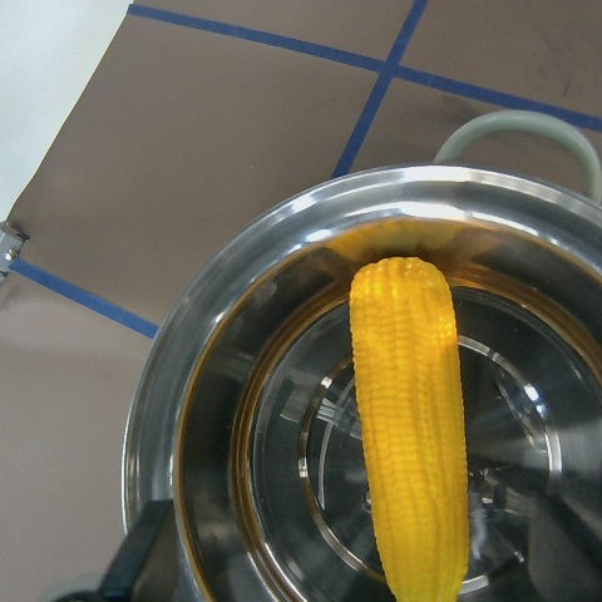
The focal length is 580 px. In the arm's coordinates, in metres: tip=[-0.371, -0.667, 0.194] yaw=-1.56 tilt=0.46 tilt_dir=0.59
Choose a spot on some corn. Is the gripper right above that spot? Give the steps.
Corn: at (401, 301)
Where the gripper would land: (391, 493)
Gap right in the picture ≈ 0.010 m
Gap up in the picture ≈ 0.083 m
Picture right, in the arm's axes = (cos(yaw), sin(yaw)) = (cos(-1.56), sin(-1.56)) = (0.011, -1.000)
Picture up, in the arm's axes = (-sin(yaw), cos(yaw)) = (1.000, 0.011)
Move = gap right × picture right + gap up × picture up = 0.010 × (0.011, -1.000) + 0.083 × (1.000, 0.011) = (0.083, -0.009) m
Goal = tip + move = (-0.371, -0.667) + (0.083, -0.009) = (-0.288, -0.676) m
Distance to move = √(0.083² + (-0.009)²) = 0.083 m
Lined up (within 0.02 m)? 0.083 ≥ 0.02, so no
